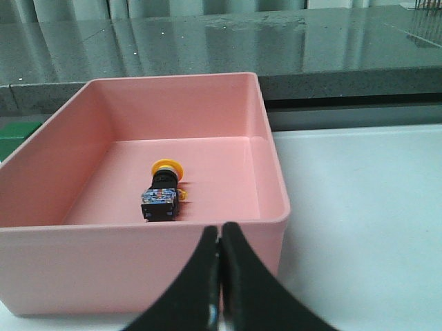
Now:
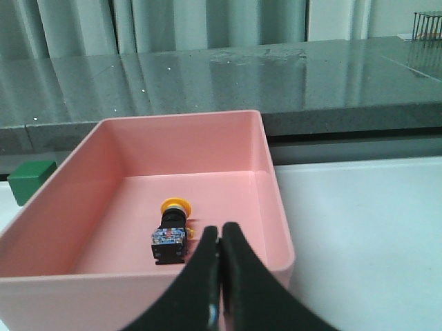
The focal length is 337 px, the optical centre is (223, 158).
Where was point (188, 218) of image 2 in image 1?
[180, 180]
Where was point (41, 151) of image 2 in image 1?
[27, 113]
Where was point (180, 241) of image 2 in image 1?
[171, 201]
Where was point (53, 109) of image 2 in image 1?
[40, 70]
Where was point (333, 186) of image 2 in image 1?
[330, 152]
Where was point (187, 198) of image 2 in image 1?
[179, 160]
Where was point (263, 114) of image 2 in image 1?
[260, 76]
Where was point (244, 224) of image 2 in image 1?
[238, 188]
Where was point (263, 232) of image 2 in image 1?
[257, 195]
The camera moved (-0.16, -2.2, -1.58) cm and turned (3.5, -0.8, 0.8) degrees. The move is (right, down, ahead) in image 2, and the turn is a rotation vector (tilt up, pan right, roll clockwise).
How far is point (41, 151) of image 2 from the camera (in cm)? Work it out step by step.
Match in image 1: (27, 113)
Lens distortion: small
With the camera's turn undone = (27, 113) rotated by (-3.5, 0.8, -0.8) degrees = (34, 137)
Disparity in y = 137 - 151 = -14 px
Pixels from centre = 137 - 158 = -21 px
Depth = (focal length × move down - pixels from centre × move ahead) / disparity = (337 × (-2.2) - (-21) × (-1.58)) / (-14) = (-741.4 - 33.18) / (-14) = -774.58 / (-14) = 55.3 cm
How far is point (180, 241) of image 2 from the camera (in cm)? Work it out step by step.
Match in image 1: (171, 201)
Lens distortion: small
With the camera's turn undone = (171, 201) rotated by (-3.5, 0.8, -0.8) degrees = (176, 223)
Disparity in y = 223 - 241 = -18 px
Pixels from centre = 223 - 158 = 65 px
Depth = (focal length × move down - pixels from centre × move ahead) / disparity = (337 × (-2.2) - 65 × (-1.58)) / (-18) = (-741.4 - (-102.7)) / (-18) = -638.7 / (-18) = 35.5 cm
